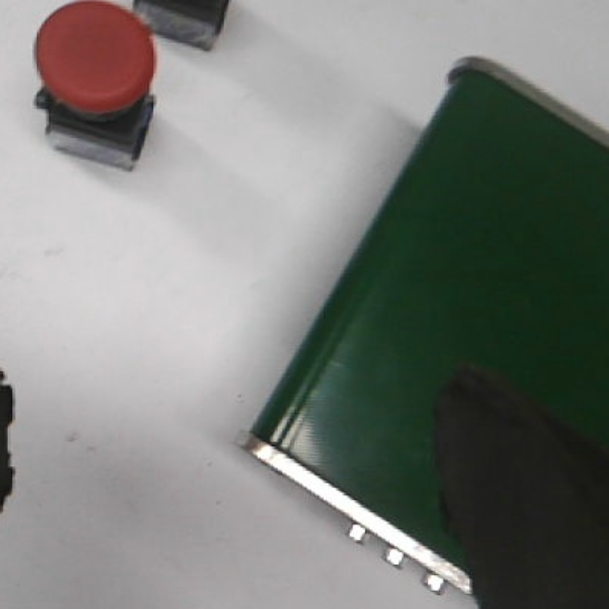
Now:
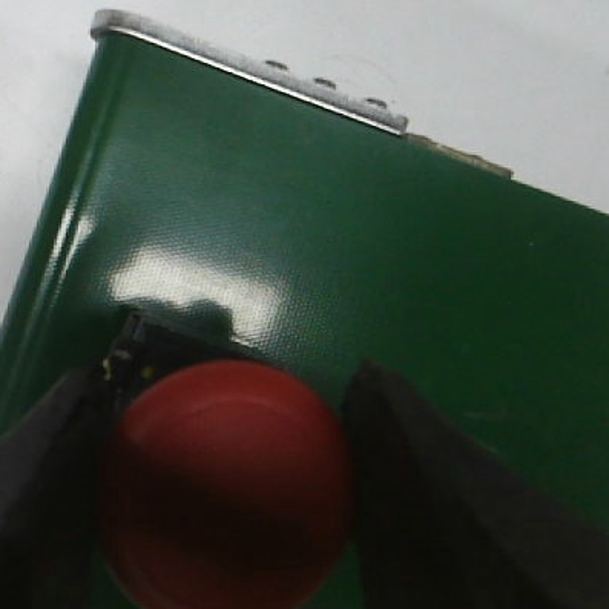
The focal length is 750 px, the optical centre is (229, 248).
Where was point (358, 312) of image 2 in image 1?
out of view
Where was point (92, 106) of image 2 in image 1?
[449, 114]
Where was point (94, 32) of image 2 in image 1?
[453, 73]
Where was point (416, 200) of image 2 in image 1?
out of view
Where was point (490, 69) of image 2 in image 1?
out of view
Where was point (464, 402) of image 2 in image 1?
out of view
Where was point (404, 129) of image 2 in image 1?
out of view
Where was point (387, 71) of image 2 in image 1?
out of view
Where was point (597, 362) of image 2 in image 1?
out of view
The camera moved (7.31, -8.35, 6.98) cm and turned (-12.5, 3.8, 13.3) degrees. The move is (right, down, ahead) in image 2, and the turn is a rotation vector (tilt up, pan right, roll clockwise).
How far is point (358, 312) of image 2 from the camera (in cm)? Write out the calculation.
Same point in image 1: out of view, so can't triangulate
Estimated depth ≈ 18.8 cm
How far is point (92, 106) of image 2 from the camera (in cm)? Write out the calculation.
Same point in image 1: (449, 114)
Lens distortion: small
Without the rotation = (449, 114) rotated by (12.5, -3.8, -13.3) degrees = (352, -105)
Shift in x = 352 - 92 = 260 px
Pixels from centre = 352 - 229 = 123 px
Depth = (focal length * move right - pixels from centre * move ahead) / shift = (750 * 7.31 - 123 * 6.98) / 260 = (5482.5 - 858.54) / 260 = 4623.96 / 260 = 17.8 cm
